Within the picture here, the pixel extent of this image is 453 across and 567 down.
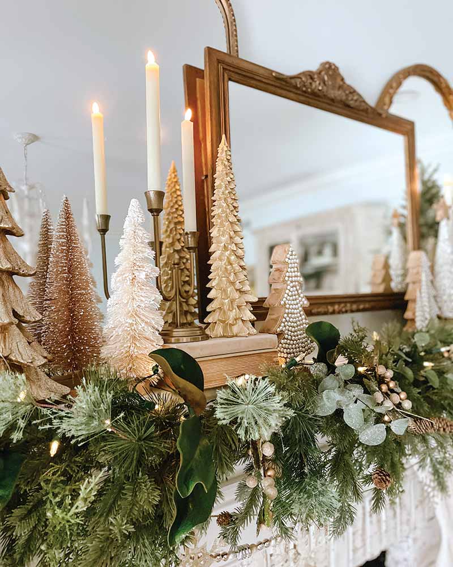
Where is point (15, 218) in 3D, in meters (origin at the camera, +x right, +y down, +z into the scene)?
(-0.36, -0.11, 0.72)

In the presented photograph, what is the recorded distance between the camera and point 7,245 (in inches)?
22.3

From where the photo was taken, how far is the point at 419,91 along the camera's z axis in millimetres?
1418

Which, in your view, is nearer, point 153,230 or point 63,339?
point 63,339

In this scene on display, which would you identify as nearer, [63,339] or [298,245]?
[63,339]

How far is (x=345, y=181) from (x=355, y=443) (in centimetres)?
79

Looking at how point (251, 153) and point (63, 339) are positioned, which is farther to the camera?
point (251, 153)

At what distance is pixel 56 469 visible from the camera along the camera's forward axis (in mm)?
508

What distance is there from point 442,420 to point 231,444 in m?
0.44

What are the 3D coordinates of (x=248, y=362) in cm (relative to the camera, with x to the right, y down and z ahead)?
(4, 13, 69)

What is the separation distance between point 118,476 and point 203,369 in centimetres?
19

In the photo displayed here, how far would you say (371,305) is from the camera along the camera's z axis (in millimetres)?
1211

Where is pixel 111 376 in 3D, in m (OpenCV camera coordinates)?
(-0.15, 0.12, 0.57)

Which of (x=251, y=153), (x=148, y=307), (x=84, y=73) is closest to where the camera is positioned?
(x=148, y=307)

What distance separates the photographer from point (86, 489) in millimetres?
465

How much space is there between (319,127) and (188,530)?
990 millimetres

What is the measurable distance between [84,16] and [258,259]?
597 mm

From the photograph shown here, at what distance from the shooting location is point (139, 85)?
0.84 metres

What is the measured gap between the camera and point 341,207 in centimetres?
124

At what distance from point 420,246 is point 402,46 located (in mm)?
622

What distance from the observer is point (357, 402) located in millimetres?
663

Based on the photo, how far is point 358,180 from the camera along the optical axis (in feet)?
4.03

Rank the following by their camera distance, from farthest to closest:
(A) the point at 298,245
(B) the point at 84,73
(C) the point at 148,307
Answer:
(A) the point at 298,245 → (B) the point at 84,73 → (C) the point at 148,307
